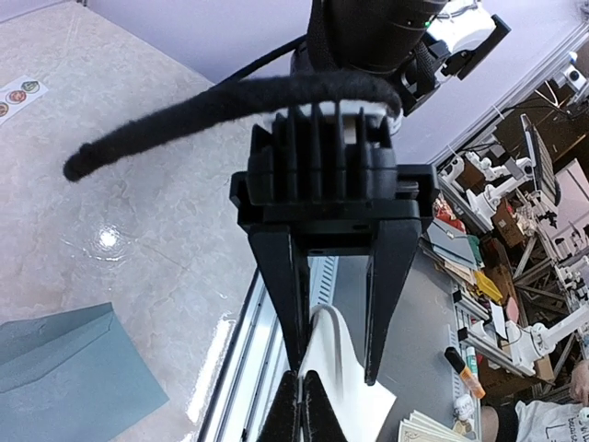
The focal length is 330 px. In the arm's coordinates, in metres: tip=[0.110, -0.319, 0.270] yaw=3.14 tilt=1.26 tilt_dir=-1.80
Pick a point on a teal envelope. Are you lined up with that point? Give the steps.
Teal envelope: pixel (64, 373)
Going straight down, the gripper lands at: (149, 423)
Offset right in the picture ≈ -0.092 m
Offset up in the picture ≈ 0.026 m
Picture right, in the arm's axes = (cos(yaw), sin(yaw)) = (cos(3.14), sin(3.14)) = (-1.000, 0.002)
Picture up, in the arm's axes = (-sin(yaw), cos(yaw)) = (-0.002, -1.000)
Move = offset right · picture right + offset up · picture up = -0.092 · (-1.000, 0.002) + 0.026 · (-0.002, -1.000) = (0.092, -0.026) m
Goal = tip + move = (0.110, -0.319) + (0.092, -0.026) = (0.202, -0.345) m
Distance to move = √(0.092² + (-0.026)²) = 0.096 m
Lined up (within 0.02 m)? 0.096 ≥ 0.02, so no
